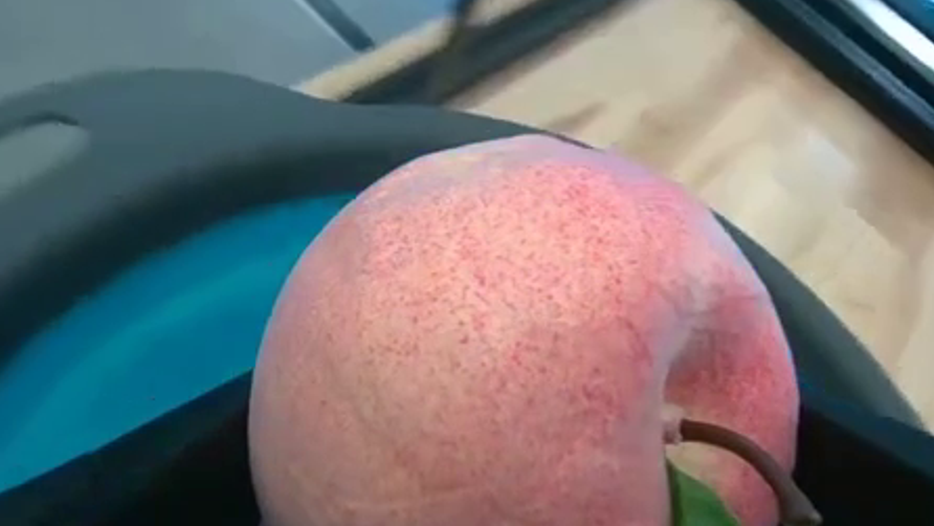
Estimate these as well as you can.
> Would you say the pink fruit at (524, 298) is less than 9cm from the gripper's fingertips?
yes
